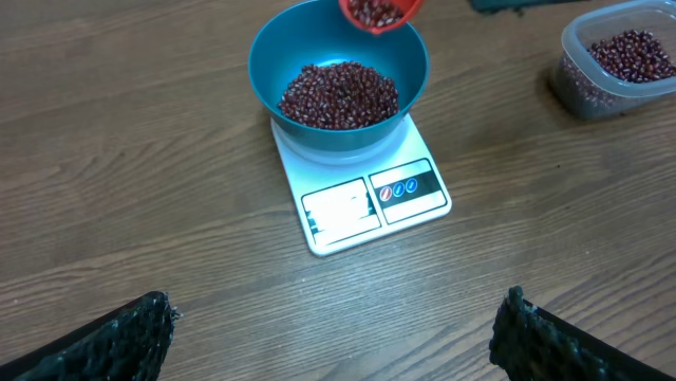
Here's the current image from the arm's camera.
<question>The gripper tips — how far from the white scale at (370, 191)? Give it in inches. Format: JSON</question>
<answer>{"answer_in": 10.3}</answer>
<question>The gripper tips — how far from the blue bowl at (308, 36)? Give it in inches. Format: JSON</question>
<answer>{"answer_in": 13.6}</answer>
